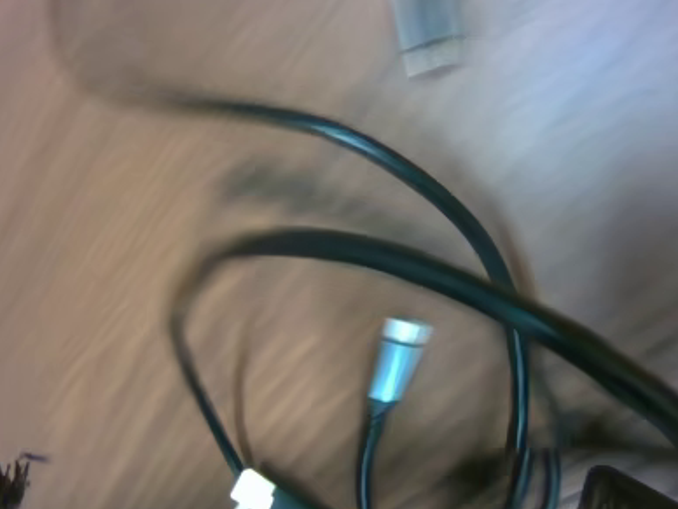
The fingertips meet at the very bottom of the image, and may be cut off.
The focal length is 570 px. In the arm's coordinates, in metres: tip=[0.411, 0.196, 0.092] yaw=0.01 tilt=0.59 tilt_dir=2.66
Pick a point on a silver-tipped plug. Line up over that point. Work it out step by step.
Silver-tipped plug: at (406, 333)
Spot straight below the gripper: (466, 351)
Gap right in the image ≈ -0.020 m
Gap up in the image ≈ 0.004 m
Image right, in the arm's axes = (cos(yaw), sin(yaw)) = (cos(0.01), sin(0.01)) = (1.000, 0.010)
Image up, in the arm's axes = (-sin(yaw), cos(yaw)) = (-0.010, 1.000)
Move = gap right * image right + gap up * image up = -0.020 * (1.000, 0.010) + 0.004 * (-0.010, 1.000) = (-0.020, 0.004) m
New position = tip + move = (0.411, 0.196) + (-0.020, 0.004) = (0.391, 0.200) m
Length of the move = sqrt((-0.020)^2 + 0.004^2) = 0.02040 m
Lined up to begin with (within 0.02 m)? 0.02040 >= 0.02, so no
